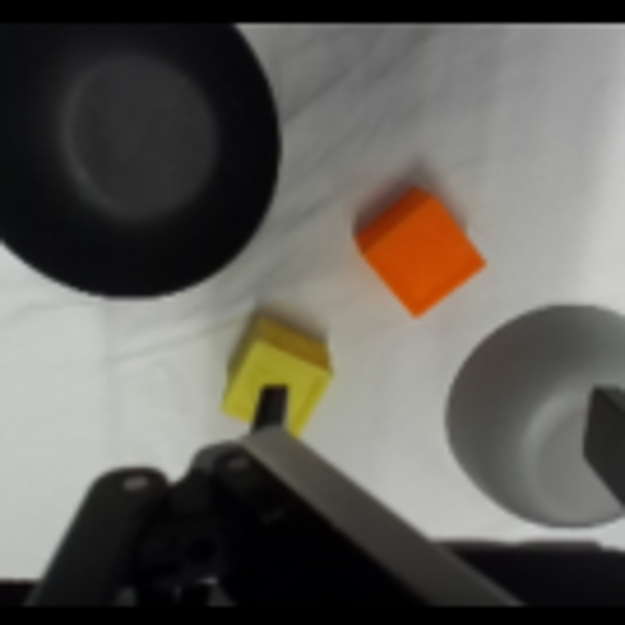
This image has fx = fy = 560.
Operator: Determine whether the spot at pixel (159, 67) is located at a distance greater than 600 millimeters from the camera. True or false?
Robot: false
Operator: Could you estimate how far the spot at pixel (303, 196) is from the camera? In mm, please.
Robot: 374 millimeters
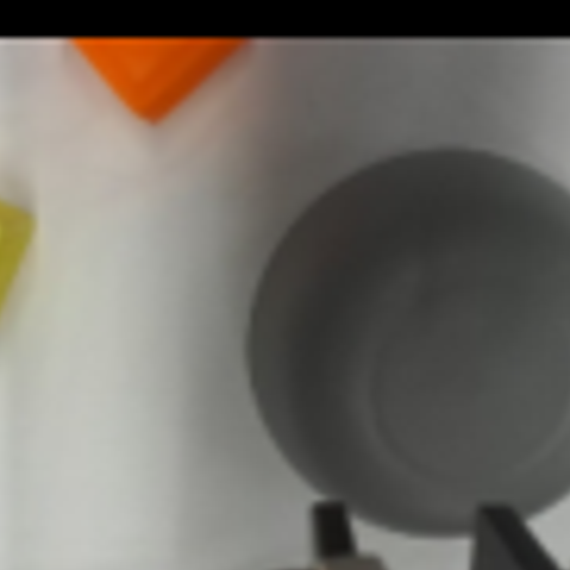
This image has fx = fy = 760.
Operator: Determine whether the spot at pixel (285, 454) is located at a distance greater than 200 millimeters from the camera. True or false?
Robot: true
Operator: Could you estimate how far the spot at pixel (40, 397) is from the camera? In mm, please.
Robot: 343 millimeters
